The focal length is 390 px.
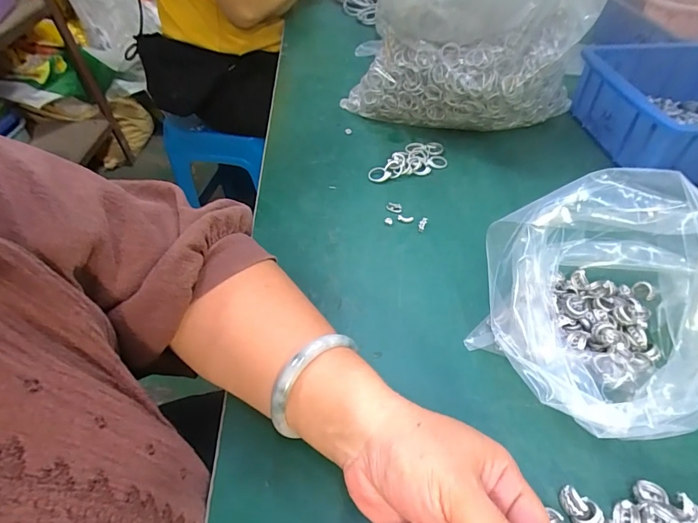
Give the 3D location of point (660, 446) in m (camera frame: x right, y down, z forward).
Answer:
(0.211, 0.126, 0.244)

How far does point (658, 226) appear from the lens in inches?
8.98

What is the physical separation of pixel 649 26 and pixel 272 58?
2.315 ft

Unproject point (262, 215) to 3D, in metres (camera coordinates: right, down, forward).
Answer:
(-0.085, -0.046, 0.407)

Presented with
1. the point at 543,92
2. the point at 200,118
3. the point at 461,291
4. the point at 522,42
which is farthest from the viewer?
the point at 200,118

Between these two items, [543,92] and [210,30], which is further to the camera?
[210,30]

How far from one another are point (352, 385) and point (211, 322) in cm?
10.0

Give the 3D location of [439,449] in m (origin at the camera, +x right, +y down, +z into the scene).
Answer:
(0.044, 0.090, 0.184)

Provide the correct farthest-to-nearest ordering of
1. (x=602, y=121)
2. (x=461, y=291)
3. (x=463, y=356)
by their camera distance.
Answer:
(x=602, y=121) → (x=461, y=291) → (x=463, y=356)

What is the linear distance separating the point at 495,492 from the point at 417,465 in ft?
0.150

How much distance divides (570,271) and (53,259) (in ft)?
1.168

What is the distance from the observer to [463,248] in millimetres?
371

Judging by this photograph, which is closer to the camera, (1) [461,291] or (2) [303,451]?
(2) [303,451]

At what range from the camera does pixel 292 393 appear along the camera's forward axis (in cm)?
22.8

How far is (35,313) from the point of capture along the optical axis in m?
0.187

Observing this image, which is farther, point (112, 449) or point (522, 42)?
point (522, 42)

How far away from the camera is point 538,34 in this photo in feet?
1.275

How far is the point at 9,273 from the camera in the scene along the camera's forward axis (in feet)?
0.575

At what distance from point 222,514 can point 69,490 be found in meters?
0.101

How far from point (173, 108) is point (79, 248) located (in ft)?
2.570

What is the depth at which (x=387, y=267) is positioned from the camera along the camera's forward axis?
36.0 centimetres

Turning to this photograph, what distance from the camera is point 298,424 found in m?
0.231

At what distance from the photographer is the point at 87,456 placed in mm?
178
